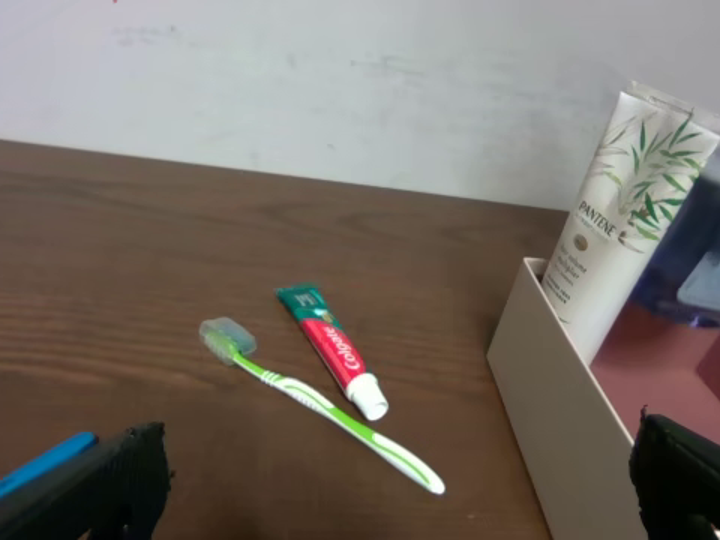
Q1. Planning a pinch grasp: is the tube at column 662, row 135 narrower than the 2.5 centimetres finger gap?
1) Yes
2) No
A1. 2

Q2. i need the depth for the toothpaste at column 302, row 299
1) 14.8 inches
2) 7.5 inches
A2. 1

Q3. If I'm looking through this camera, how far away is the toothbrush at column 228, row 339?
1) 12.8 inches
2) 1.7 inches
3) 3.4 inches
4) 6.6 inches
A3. 1

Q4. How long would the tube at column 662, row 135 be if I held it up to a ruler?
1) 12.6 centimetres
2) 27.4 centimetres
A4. 1

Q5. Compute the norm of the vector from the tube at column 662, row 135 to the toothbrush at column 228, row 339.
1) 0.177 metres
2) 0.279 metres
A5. 2

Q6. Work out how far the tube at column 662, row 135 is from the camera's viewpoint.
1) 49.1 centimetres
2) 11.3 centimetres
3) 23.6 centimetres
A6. 3

